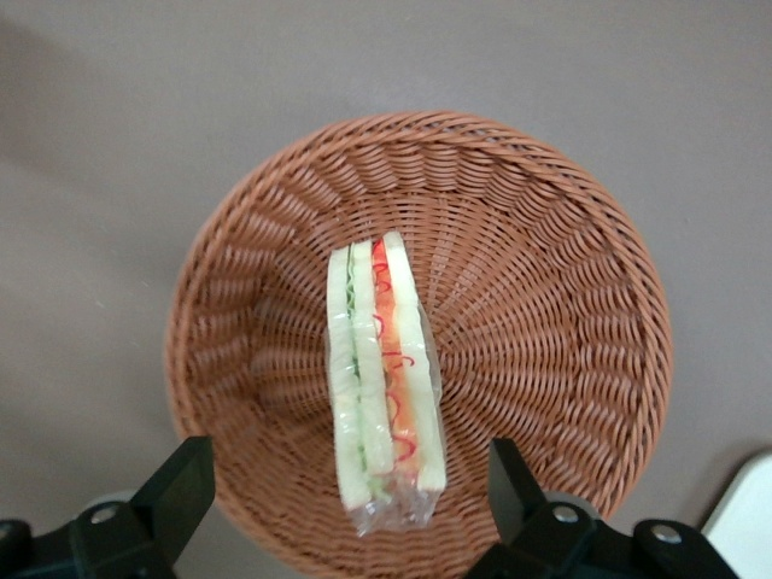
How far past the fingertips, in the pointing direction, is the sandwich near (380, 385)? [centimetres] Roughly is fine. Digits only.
6
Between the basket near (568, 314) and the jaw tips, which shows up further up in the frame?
the basket near (568, 314)
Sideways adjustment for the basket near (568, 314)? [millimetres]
130 to the right
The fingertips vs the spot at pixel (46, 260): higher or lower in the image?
lower
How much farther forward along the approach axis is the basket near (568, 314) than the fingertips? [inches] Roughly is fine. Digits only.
6
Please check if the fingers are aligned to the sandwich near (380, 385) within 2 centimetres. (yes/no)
yes
